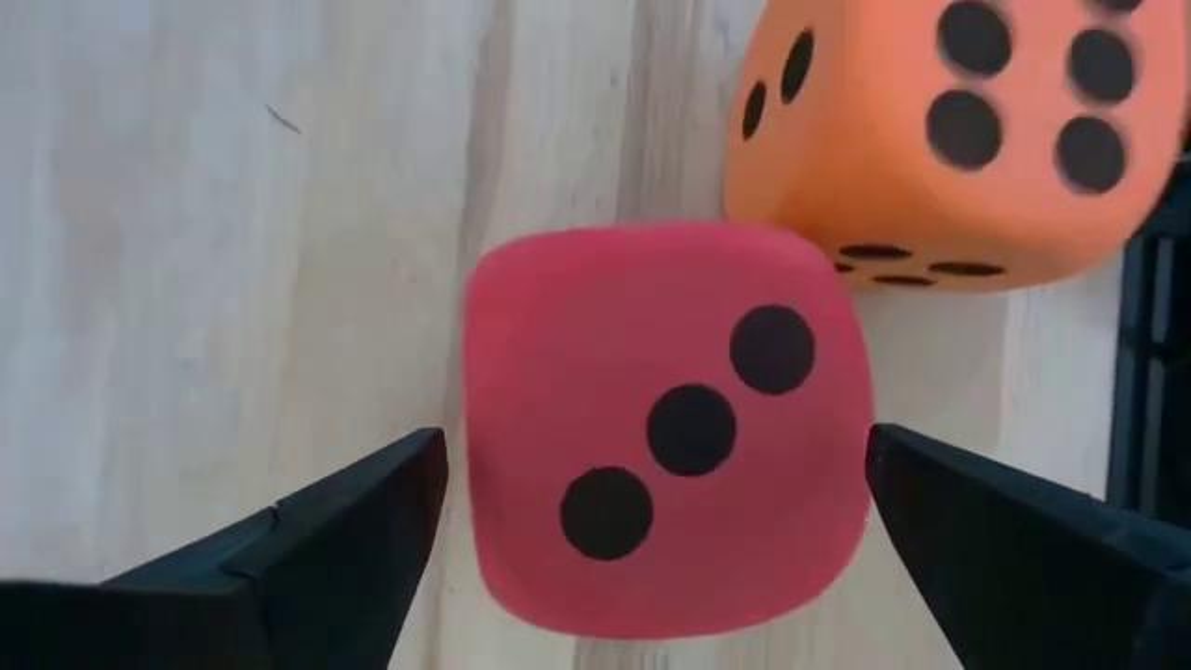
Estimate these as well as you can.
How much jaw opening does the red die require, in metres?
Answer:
0.078 m
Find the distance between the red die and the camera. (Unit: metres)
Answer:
0.113 m
